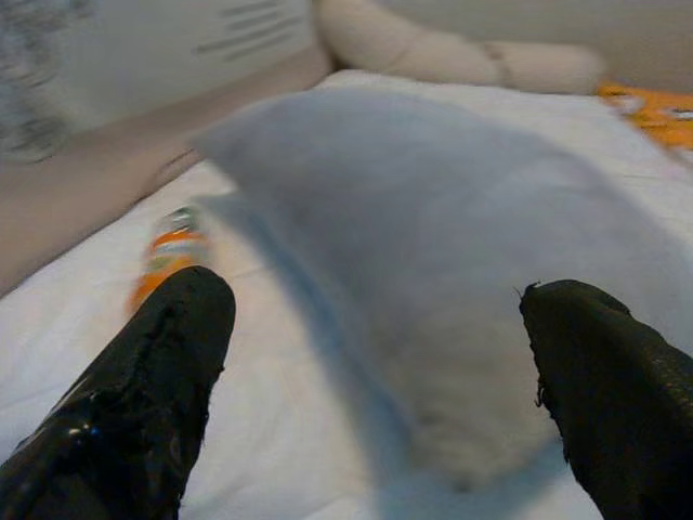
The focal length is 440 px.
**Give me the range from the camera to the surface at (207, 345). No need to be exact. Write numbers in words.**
eight centimetres

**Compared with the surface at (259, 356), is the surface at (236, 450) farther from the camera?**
no

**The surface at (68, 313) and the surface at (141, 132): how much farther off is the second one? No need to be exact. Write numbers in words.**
eighteen centimetres

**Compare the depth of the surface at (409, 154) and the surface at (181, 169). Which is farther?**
the surface at (181, 169)

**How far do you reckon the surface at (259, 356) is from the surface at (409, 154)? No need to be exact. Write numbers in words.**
eighteen centimetres

